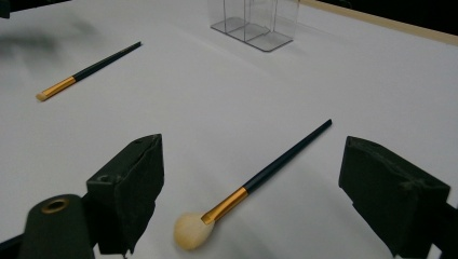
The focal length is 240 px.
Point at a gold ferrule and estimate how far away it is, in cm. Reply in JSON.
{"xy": [218, 212], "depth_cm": 15.5}
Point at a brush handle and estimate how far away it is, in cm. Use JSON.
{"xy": [268, 172], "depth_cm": 17.7}
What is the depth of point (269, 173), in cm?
17.7
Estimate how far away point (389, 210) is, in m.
0.072
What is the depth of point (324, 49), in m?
0.311
